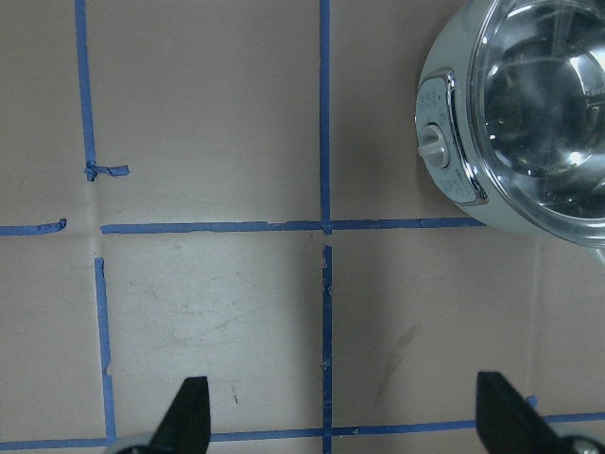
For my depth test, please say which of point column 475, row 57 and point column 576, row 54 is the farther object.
point column 576, row 54
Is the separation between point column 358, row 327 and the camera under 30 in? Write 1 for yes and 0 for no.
1
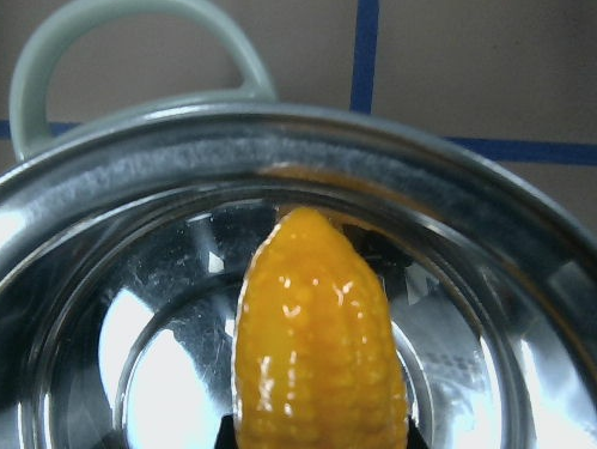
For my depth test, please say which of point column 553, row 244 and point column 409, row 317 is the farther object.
point column 409, row 317
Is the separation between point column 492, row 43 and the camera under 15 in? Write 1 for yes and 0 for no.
1
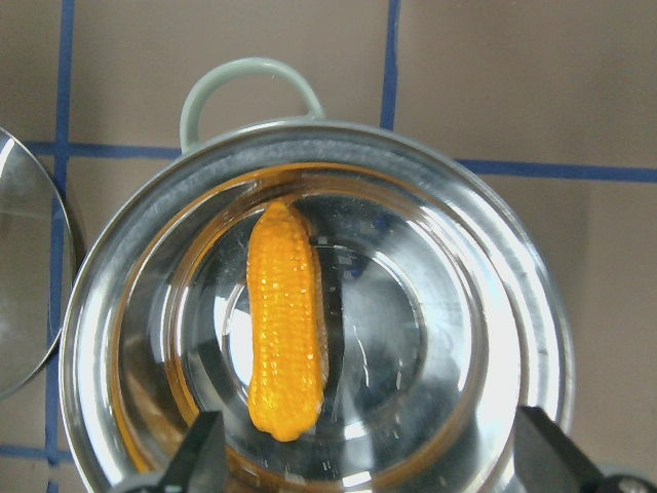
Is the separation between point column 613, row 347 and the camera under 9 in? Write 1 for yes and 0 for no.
0
